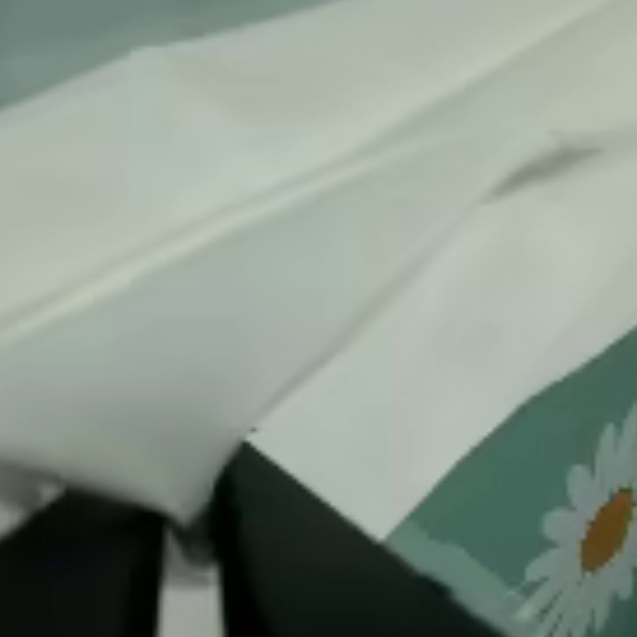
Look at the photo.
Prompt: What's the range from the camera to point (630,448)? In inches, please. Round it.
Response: 18in

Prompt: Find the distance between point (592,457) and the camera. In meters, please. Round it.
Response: 0.44m

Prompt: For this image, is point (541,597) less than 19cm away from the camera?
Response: no

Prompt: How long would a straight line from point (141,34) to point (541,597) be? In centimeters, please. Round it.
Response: 31cm

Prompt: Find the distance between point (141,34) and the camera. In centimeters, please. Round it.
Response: 22cm

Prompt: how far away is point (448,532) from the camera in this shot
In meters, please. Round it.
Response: 0.38m

